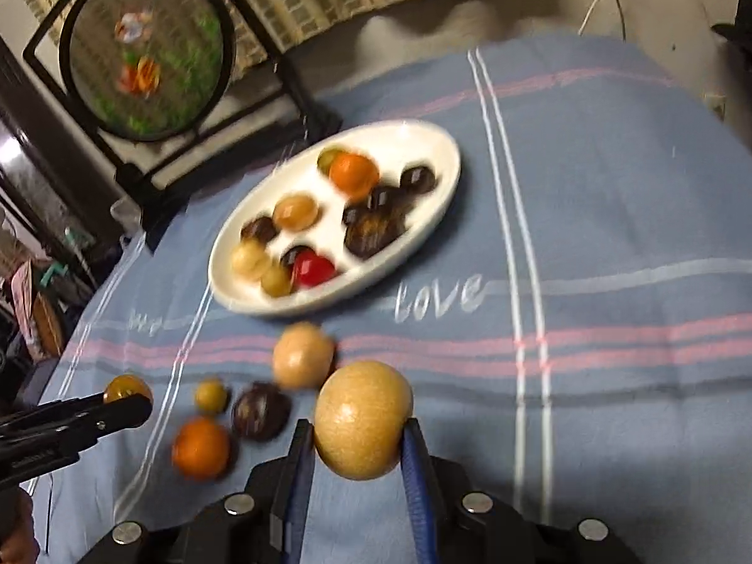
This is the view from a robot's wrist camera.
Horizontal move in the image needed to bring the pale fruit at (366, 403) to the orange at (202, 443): left.
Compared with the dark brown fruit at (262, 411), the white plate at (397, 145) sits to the right in the photo.
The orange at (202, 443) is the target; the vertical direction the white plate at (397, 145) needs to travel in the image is down.
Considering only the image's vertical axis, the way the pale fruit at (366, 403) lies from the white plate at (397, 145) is down.
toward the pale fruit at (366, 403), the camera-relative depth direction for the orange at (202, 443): closer
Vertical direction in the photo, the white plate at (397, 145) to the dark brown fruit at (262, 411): down.
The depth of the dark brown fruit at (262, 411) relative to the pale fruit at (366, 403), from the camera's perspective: farther.
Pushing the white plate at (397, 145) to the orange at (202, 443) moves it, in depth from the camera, closer
